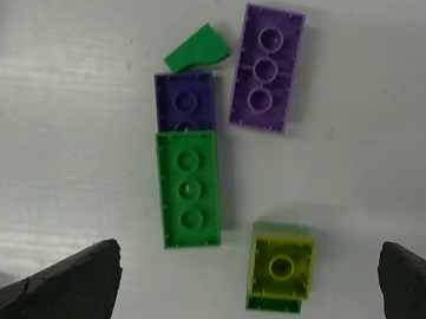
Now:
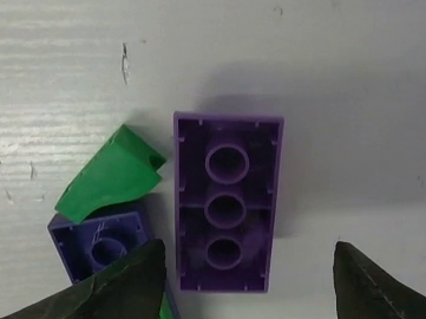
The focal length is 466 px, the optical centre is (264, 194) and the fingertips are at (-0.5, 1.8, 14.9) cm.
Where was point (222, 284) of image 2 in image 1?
[255, 122]
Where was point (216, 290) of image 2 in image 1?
[251, 126]
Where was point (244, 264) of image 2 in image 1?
[272, 111]
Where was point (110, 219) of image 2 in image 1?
[193, 76]
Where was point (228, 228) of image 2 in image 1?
[265, 83]
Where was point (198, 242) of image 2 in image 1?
[246, 92]
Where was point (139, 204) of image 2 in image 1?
[210, 76]
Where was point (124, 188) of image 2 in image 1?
[207, 53]
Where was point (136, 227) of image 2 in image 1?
[206, 88]
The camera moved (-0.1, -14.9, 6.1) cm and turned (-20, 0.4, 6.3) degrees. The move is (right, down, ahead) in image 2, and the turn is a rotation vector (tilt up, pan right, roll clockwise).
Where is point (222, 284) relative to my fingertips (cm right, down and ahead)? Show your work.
Same point in image 1: (255, 122)
Lens distortion: small
Corrected for the turn = (255, 122) rotated by (20, -0.4, -6.3) degrees = (232, -60)
Shift in y = -60 − 284 = -344 px
Pixels from centre = -60 − 194 = -254 px
Depth = (focal length × move down − pixels from centre × move ahead) / shift = (466 × (-14.9) − (-254) × 6.1) / (-344) = (-6943.4 − (-1549.4)) / (-344) = -5394 / (-344) = 15.7 cm
Right of the camera = (x − centre x) × depth / focal length = (222 − 264) × 15.7 / 466 = -1.4 cm
Down from the camera = (y − centre y) × depth / focal length = (284 − 194) × 15.7 / 466 = 3.0 cm
Offset = (right, down, depth) − fingertips = (-1.4, 3.0, 15.7) − (-0.5, 1.8, 14.9) = (-0.9, 1.2, 0.8) cm
Between the fingers? maybe
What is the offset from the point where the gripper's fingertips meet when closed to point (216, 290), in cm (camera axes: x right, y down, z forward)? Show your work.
Same point in image 1: (251, 126)
Lens distortion: small
Corrected for the turn = (251, 126) rotated by (20, -0.4, -6.3) degrees = (228, -54)
Shift in y = -54 − 290 = -344 px
Pixels from centre = -54 − 194 = -248 px
Depth = (focal length × move down − pixels from centre × move ahead) / shift = (466 × (-14.9) − (-248) × 6.1) / (-344) = (-6943.4 − (-1512.8)) / (-344) = -5430.6 / (-344) = 15.8 cm
Right of the camera = (x − centre x) × depth / focal length = (216 − 264) × 15.8 / 466 = -1.6 cm
Down from the camera = (y − centre y) × depth / focal length = (290 − 194) × 15.8 / 466 = 3.3 cm
Offset = (right, down, depth) − fingertips = (-1.6, 3.3, 15.8) − (-0.5, 1.8, 14.9) = (-1.1, 1.5, 0.9) cm
Between the fingers? maybe
